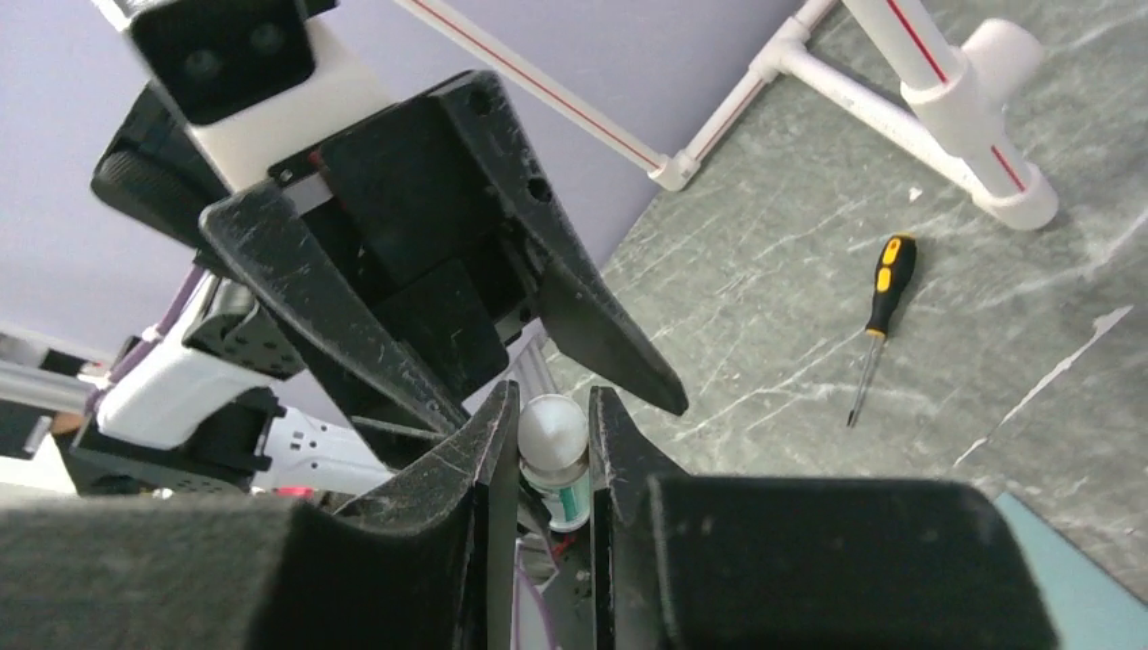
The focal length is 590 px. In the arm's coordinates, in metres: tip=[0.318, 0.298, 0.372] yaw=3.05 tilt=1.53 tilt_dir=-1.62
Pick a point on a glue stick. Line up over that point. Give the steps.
Glue stick: pixel (551, 423)
Going straight down, the gripper lands at: (1041, 597)
Error right in the picture ≈ 0.005 m, ignoring height (the point only appears left of the landing spot because of the viewpoint)
Error up in the picture ≈ -0.012 m, ignoring height (the point only appears above the landing spot because of the viewpoint)
Picture right, in the arm's axes = (cos(yaw), sin(yaw)) = (cos(3.05), sin(3.05)) = (-0.996, 0.091)
Picture up, in the arm's axes = (-sin(yaw), cos(yaw)) = (-0.091, -0.996)
Move = error right × picture right + error up × picture up = 0.005 × (-0.996, 0.091) + (-0.012) × (-0.091, -0.996) = (-0.004, 0.012) m
New position = tip + move = (0.318, 0.298) + (-0.004, 0.012) = (0.314, 0.310) m
Distance to move = √((-0.004)² + 0.012²) = 0.013 m
Already lined up (within 0.02 m)? 0.013 < 0.02, so yes
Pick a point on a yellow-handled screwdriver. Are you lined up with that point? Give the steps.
Yellow-handled screwdriver: pixel (898, 253)
Going straight down, the gripper lands at: (1041, 597)
Error right in the picture ≈ 0.009 m, ignoring height (the point only appears left of the landing spot because of the viewpoint)
Error up in the picture ≈ 0.245 m
Picture right, in the arm's axes = (cos(yaw), sin(yaw)) = (cos(3.05), sin(3.05)) = (-0.996, 0.091)
Picture up, in the arm's axes = (-sin(yaw), cos(yaw)) = (-0.091, -0.996)
Move = error right × picture right + error up × picture up = 0.009 × (-0.996, 0.091) + 0.245 × (-0.091, -0.996) = (-0.031, -0.243) m
New position = tip + move = (0.318, 0.298) + (-0.031, -0.243) = (0.287, 0.055) m
Distance to move = √((-0.031)² + (-0.243)²) = 0.245 m
Lined up (within 0.02 m)? 0.245 ≥ 0.02, so no
